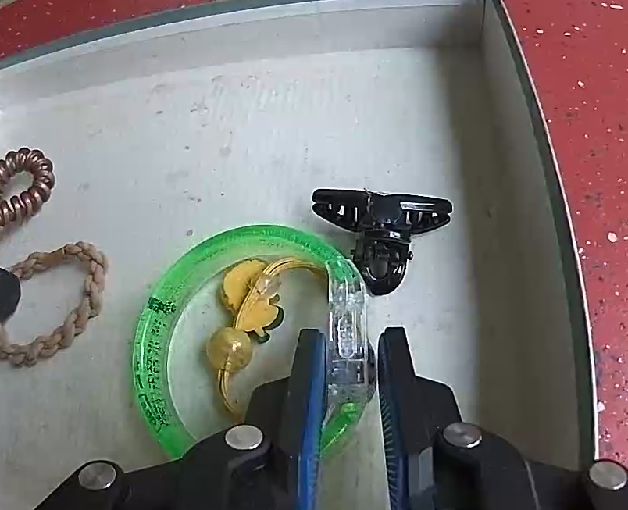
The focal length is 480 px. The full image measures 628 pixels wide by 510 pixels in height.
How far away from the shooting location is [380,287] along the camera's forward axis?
143 mm

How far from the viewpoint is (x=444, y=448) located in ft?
0.235

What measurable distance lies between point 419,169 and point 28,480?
0.183 metres

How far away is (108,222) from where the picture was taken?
0.595ft

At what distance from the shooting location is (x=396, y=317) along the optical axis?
0.467ft

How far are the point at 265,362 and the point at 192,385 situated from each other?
0.082 feet

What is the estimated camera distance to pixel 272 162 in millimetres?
179

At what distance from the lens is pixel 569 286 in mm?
105

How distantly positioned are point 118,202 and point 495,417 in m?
0.159

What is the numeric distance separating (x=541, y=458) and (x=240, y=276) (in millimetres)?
103

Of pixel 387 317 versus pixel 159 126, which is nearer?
pixel 387 317

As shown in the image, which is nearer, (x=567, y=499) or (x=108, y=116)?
(x=567, y=499)

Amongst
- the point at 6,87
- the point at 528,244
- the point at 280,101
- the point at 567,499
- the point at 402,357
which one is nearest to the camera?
the point at 567,499

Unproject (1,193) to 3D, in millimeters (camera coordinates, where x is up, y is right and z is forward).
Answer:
(26, -149, 192)

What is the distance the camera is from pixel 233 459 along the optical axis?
72mm

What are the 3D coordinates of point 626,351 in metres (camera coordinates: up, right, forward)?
(-0.032, 0.096, 0.124)

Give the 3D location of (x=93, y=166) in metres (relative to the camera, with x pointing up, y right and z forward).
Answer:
(0.038, -0.100, 0.199)

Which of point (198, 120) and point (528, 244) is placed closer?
point (528, 244)

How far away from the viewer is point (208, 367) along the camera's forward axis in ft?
0.477

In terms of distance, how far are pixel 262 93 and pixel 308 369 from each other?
14.0 cm

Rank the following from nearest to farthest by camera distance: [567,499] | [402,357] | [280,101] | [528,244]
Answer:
[567,499]
[402,357]
[528,244]
[280,101]

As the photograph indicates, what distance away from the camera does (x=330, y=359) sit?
113 mm

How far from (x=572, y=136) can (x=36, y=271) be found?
223 mm
